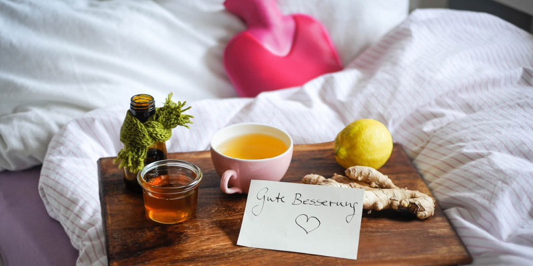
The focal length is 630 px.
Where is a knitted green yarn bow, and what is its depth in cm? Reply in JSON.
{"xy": [149, 133], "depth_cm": 72.3}
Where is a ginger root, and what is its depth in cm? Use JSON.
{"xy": [378, 190], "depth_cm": 74.3}
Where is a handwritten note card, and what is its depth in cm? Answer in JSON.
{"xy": [302, 219], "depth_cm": 71.8}
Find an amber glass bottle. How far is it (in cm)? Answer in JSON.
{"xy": [154, 149], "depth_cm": 77.3}
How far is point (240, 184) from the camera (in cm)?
75.6
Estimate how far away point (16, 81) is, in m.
0.948
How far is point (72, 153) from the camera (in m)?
0.873
